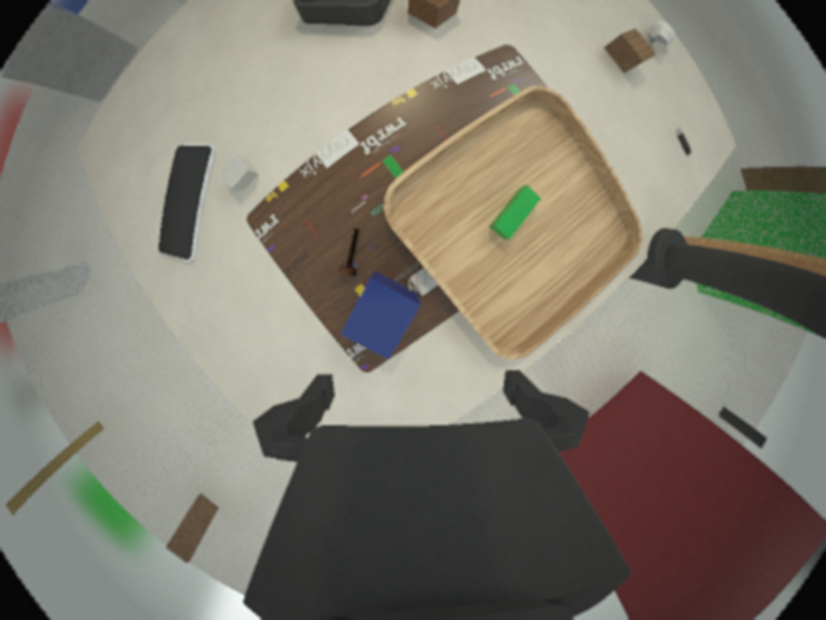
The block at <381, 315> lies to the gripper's left.
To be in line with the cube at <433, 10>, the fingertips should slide 2.3 centimetres right.
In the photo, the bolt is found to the left of the gripper.
